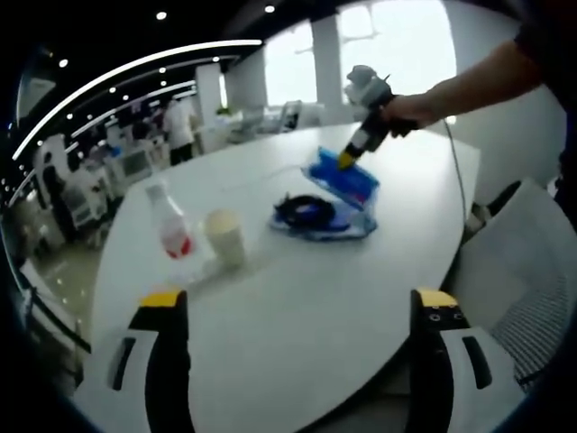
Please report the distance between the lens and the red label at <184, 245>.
9.2 in

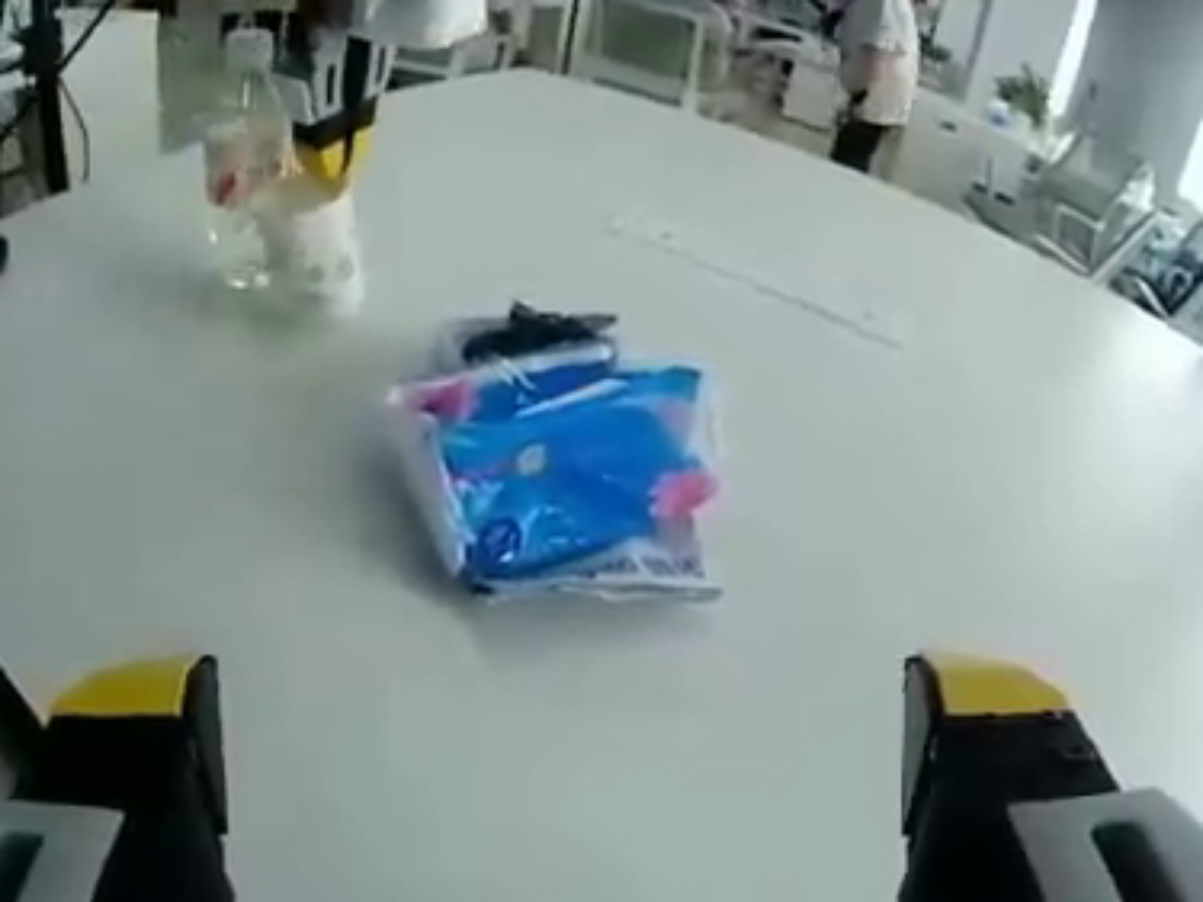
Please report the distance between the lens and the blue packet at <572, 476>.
11.5 in

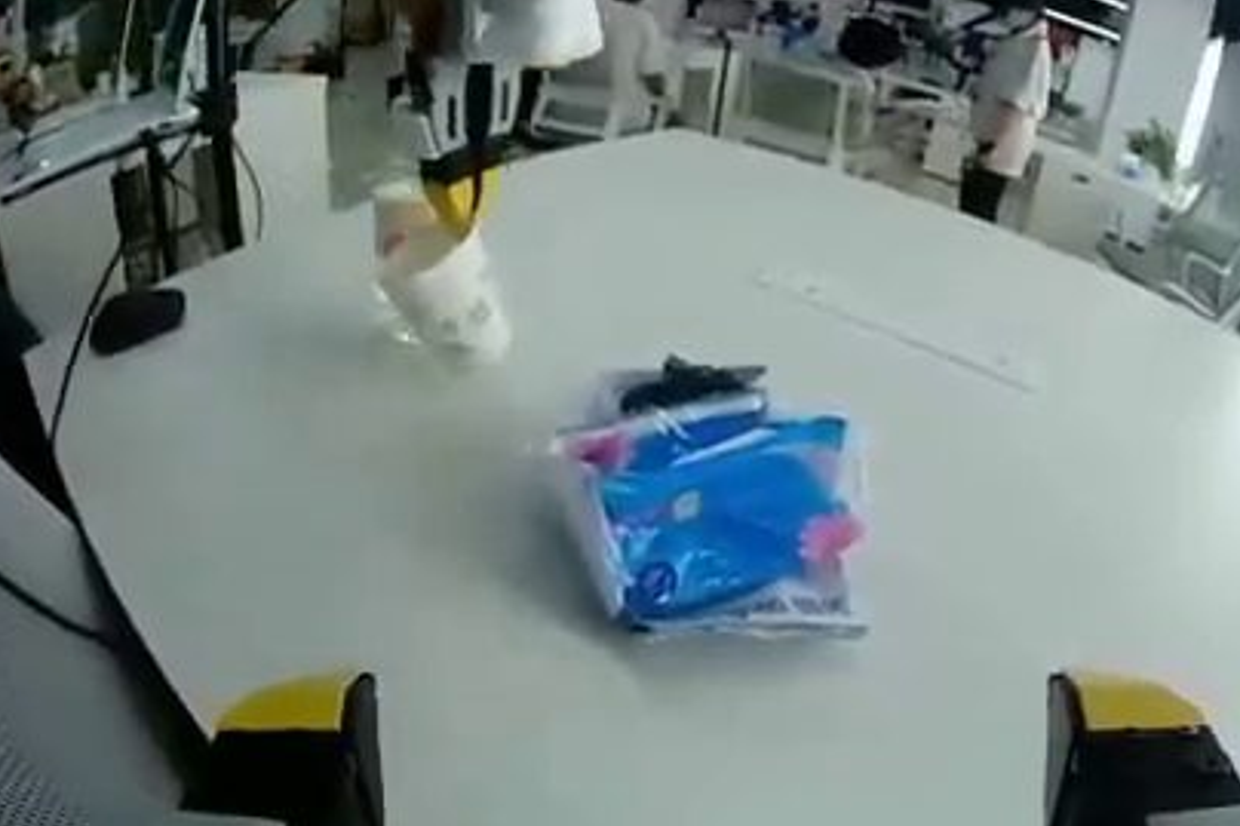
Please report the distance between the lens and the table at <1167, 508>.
16.3 in

